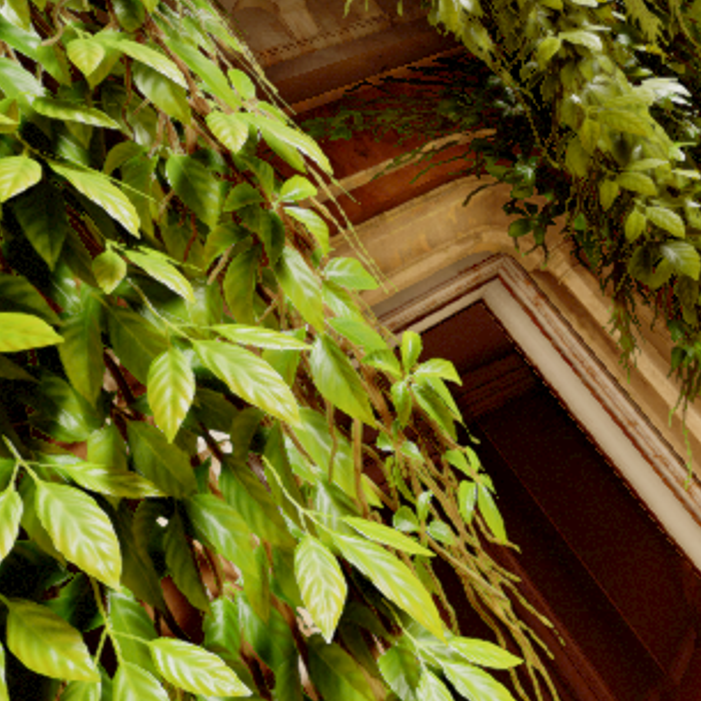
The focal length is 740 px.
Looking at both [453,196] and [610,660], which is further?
[610,660]

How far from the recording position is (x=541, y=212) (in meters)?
2.26

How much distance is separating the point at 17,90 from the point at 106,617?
3.14 ft

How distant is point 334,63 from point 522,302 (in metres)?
1.01

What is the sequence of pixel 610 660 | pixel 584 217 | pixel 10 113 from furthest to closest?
pixel 610 660
pixel 584 217
pixel 10 113

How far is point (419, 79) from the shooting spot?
2403 millimetres

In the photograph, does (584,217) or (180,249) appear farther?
(584,217)

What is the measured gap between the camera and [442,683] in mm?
1239

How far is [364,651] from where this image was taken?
1.29 metres

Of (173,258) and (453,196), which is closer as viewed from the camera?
(173,258)

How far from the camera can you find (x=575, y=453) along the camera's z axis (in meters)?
9.40

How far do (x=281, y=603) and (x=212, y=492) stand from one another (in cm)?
22

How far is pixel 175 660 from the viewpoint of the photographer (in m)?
1.13

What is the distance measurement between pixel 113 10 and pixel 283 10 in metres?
0.78

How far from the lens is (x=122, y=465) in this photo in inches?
49.0

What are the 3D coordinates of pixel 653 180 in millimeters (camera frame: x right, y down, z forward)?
(947, -535, 2224)

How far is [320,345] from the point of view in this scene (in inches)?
57.0

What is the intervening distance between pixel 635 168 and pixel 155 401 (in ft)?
5.15

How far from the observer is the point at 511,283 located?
99.2 inches

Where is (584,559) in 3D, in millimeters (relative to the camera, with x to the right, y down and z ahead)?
(2556, 2237, 8074)

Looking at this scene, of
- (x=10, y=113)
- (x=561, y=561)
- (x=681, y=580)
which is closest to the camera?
(x=10, y=113)

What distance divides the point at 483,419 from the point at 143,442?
760cm

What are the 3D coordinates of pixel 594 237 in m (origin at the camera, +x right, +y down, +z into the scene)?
(0.73, -0.34, 2.16)
